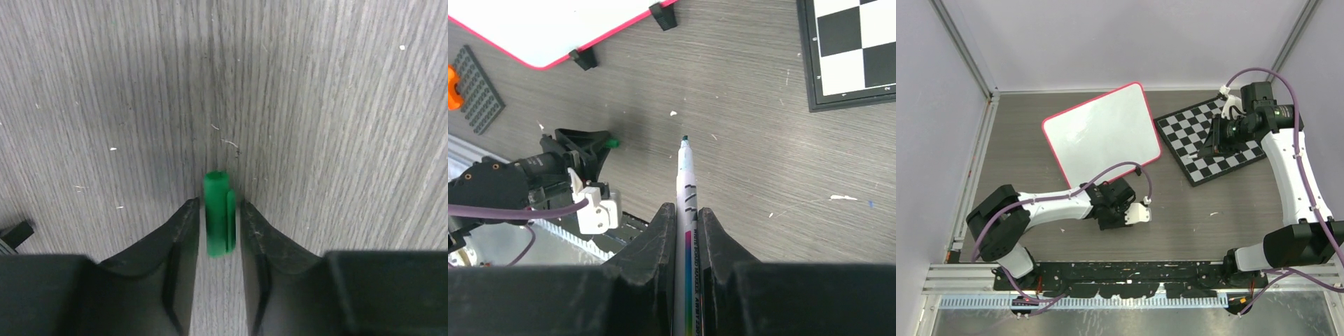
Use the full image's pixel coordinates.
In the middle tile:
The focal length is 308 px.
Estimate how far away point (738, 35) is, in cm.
33.6
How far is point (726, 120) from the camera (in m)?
0.380
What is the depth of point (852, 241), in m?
0.361
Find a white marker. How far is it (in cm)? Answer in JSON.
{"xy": [687, 177], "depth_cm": 15.3}
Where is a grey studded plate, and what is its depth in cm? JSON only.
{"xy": [479, 92], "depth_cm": 58.1}
